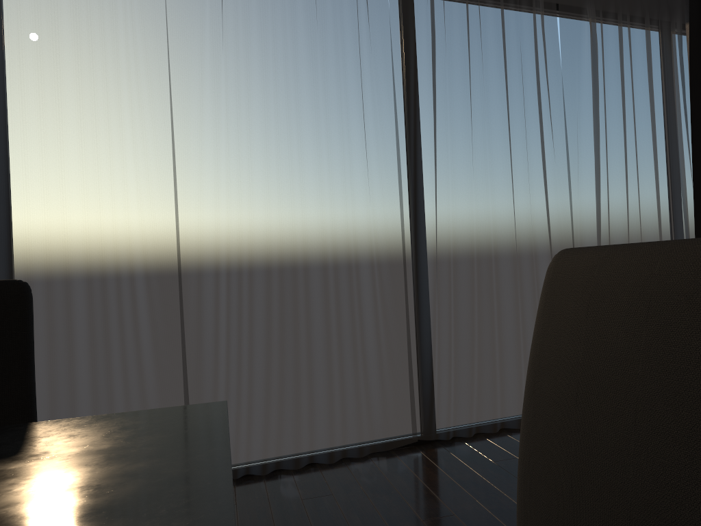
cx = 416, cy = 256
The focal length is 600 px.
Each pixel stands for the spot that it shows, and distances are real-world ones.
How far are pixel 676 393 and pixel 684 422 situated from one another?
3 cm

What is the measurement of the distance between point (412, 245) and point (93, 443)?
2.52 meters

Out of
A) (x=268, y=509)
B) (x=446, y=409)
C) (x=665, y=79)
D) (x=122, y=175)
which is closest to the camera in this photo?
(x=268, y=509)

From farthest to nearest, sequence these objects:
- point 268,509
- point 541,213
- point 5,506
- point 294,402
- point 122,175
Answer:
point 541,213 → point 294,402 → point 122,175 → point 268,509 → point 5,506

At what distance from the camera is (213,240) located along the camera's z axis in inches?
107

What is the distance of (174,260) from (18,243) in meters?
0.60

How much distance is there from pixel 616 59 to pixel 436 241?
1.72 metres

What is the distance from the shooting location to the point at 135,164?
2.68m

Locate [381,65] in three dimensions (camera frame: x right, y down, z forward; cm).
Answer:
(-18, -100, 314)

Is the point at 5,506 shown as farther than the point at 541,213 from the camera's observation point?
No

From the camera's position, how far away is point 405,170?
3162mm

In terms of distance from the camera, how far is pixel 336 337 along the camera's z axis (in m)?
3.01

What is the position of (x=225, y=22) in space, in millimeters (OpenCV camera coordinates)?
(-907, -1115, 2862)

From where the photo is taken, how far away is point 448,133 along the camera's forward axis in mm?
3280

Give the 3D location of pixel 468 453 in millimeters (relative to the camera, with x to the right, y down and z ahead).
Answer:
(258, 983, 3011)

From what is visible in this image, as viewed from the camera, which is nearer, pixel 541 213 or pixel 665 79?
pixel 541 213

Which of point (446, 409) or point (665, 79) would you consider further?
point (665, 79)

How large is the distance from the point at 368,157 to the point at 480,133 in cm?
68

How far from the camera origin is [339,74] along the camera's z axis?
3.02 metres

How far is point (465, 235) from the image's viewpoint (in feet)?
10.8

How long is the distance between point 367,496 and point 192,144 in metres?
1.74

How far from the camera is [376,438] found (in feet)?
10.1

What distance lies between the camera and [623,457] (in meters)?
0.57
